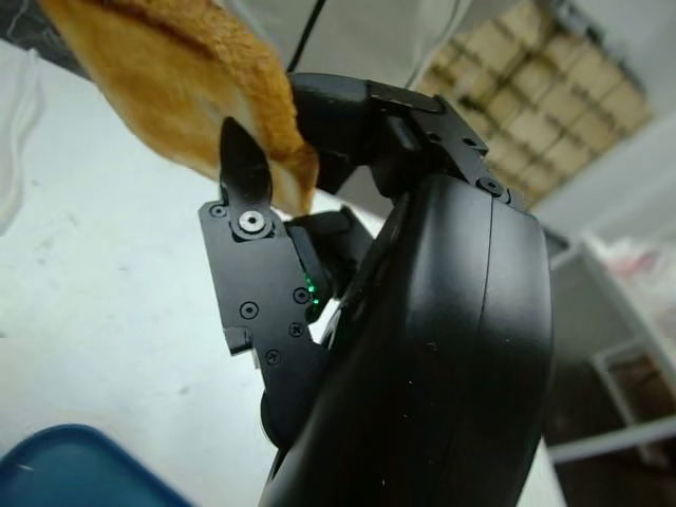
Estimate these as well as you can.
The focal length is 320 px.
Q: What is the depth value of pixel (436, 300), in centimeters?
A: Approximately 6.1 centimeters.
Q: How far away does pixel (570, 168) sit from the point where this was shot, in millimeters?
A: Approximately 2851 millimeters.
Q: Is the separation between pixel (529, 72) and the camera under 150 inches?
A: Yes.
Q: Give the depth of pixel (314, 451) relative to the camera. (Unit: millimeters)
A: Approximately 56 millimeters.
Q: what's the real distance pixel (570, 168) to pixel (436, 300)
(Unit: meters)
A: Approximately 3.604 meters.
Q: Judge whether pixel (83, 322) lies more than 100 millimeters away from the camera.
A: Yes.
